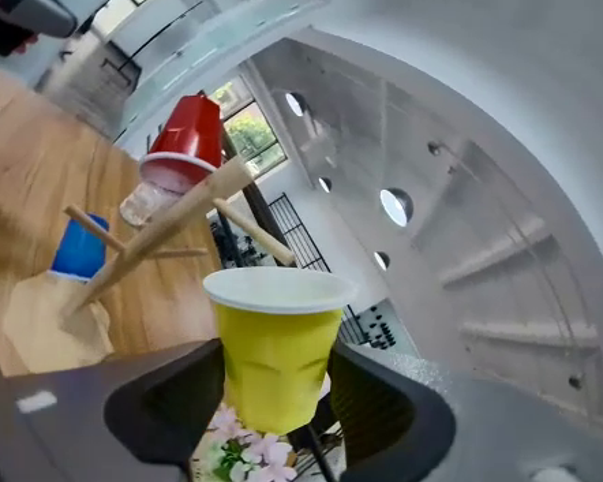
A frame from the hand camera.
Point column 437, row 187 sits 3.40 m from the camera.
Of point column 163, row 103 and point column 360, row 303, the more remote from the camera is point column 360, row 303.
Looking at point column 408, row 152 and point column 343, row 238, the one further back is point column 343, row 238.
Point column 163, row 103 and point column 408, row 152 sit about 3.92 m from each other.
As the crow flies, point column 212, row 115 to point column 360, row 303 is 6.53 m.
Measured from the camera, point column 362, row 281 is 6.19 m away.
